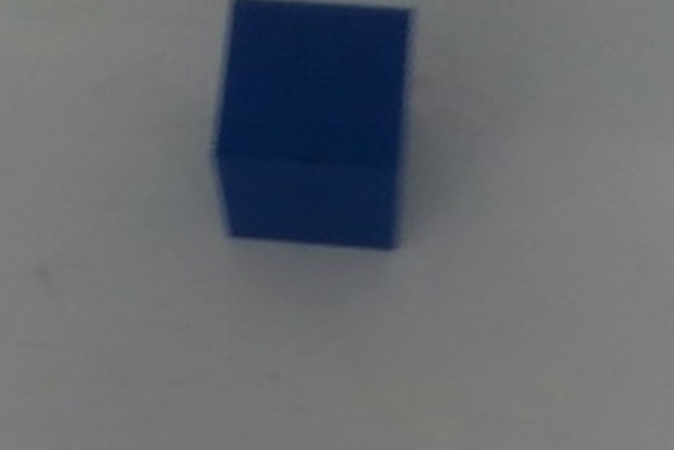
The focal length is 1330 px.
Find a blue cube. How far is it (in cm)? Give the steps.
Location: (311, 128)
Edges: (302, 239), (319, 3)
Size in the image = sqrt((319 - 302)^2 + (239 - 3)^2) = 237 px
True size: about 6.8 cm
Depth = focal length * true size / size in the image = 1330 * 6.8 / 237 = 38.2 cm
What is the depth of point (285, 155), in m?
0.361
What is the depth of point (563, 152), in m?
0.418
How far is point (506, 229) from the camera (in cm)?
41.0
